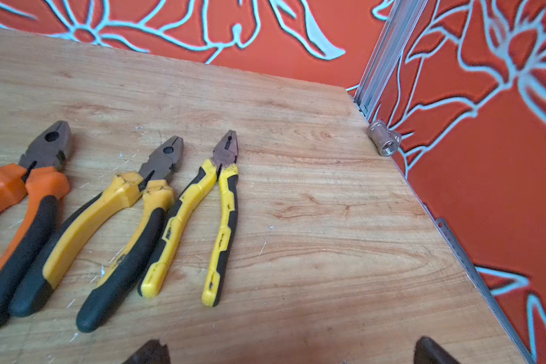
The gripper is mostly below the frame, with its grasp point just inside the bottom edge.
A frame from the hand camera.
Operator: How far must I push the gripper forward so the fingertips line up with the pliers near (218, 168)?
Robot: 16.7 centimetres
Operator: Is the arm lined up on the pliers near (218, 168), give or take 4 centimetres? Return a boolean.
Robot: false
